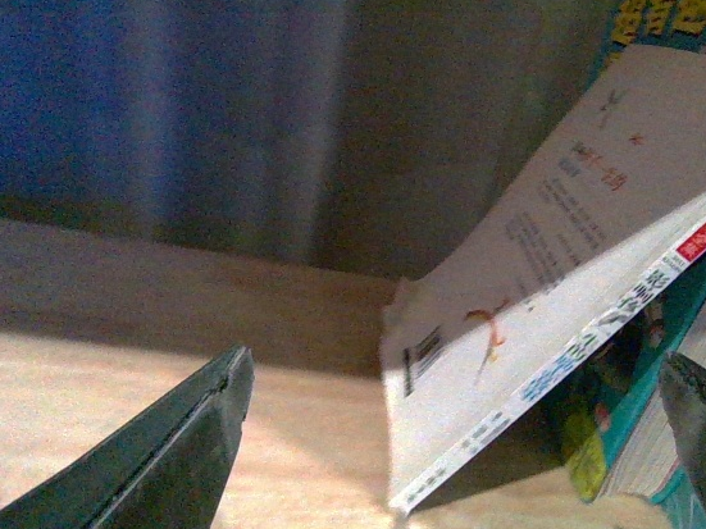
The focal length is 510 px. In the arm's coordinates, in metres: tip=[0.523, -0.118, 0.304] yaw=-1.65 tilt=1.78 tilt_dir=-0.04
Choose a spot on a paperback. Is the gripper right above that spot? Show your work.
Paperback: pixel (551, 278)
Spot straight below the gripper: below the picture
Gap right in the picture ≈ 0.051 m
Gap up in the picture ≈ 0.100 m
Picture right, in the arm's axes = (cos(yaw), sin(yaw)) = (cos(-1.65), sin(-1.65)) = (-0.079, -0.997)
Picture up, in the arm's axes = (-sin(yaw), cos(yaw)) = (0.997, -0.079)
Move = gap right · picture right + gap up · picture up = 0.051 · (-0.079, -0.997) + 0.100 · (0.997, -0.079) = (0.096, -0.059) m
Target = tip + move = (0.523, -0.118) + (0.096, -0.059) = (0.619, -0.177) m
Length of the move = √(0.096² + (-0.059)²) = 0.113 m
Lined up (within 0.02 m)? 0.113 ≥ 0.02, so no
